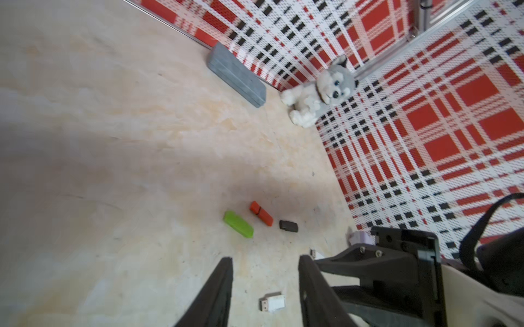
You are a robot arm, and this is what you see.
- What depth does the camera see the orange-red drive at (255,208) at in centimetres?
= 34.1
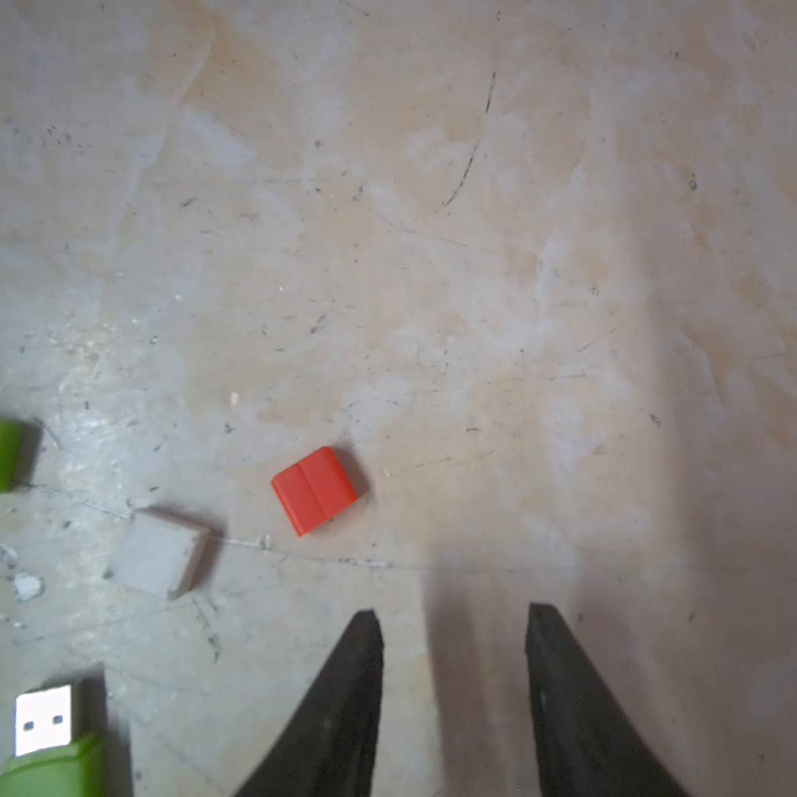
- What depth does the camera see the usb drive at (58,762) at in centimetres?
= 10.0
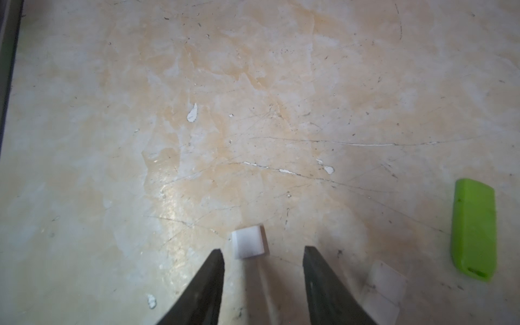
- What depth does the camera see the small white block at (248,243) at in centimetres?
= 11.6
